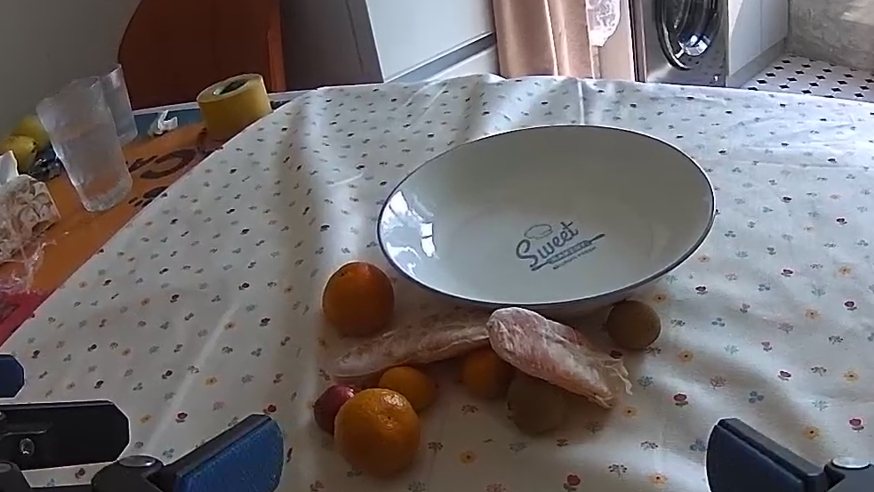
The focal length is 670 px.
**To increase the gap between the kiwi at (537, 405) and the small red fruit at (332, 407) by moving only the kiwi at (537, 405), do I sweep it right or left in the image?**
Right

**If the camera image is displayed rotated a half-turn, which side, left or right, would the kiwi at (537, 405) be on relative to the small red fruit at (332, 407)?**
Left

